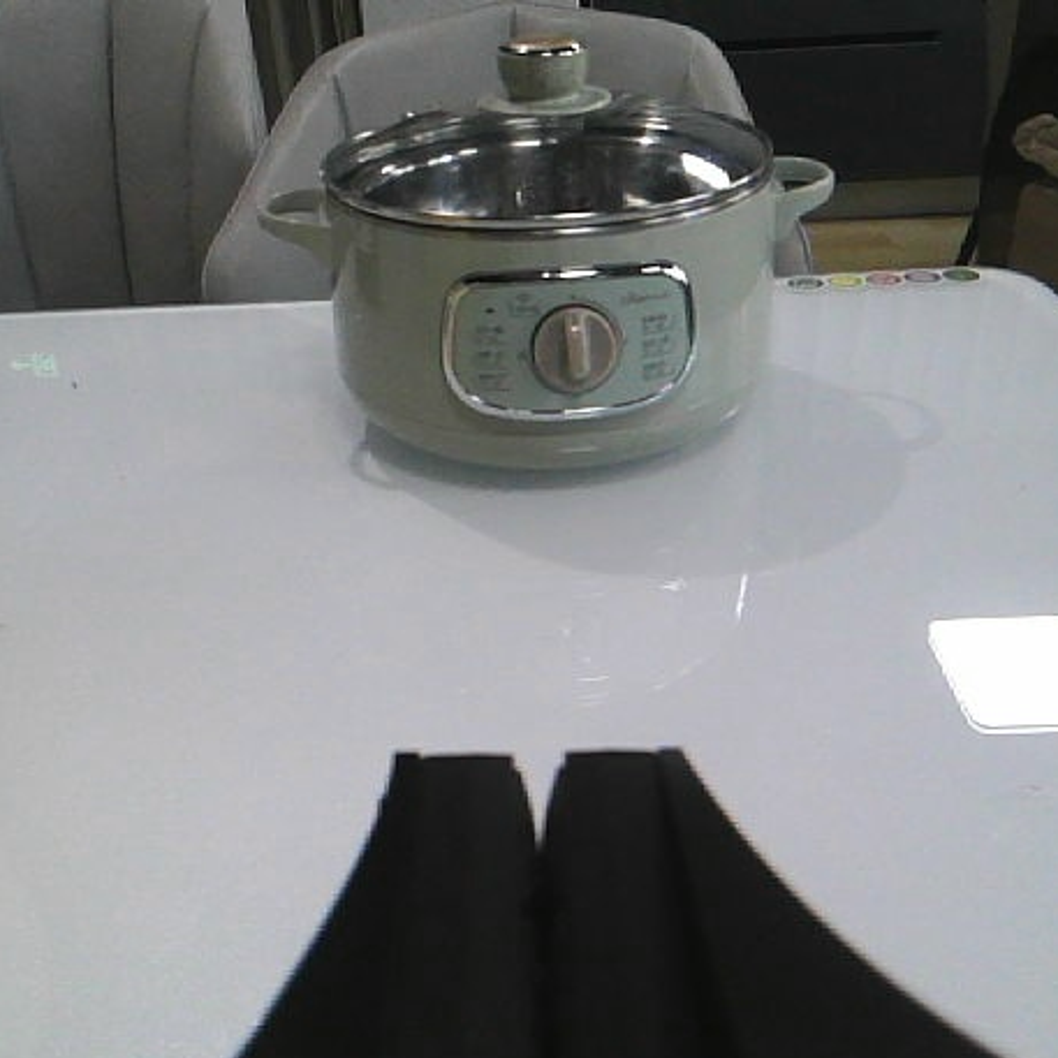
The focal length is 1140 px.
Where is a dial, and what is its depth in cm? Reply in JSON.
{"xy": [577, 346], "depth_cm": 52.7}
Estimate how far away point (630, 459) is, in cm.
58.9
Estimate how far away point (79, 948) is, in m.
0.361
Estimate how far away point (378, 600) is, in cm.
51.5
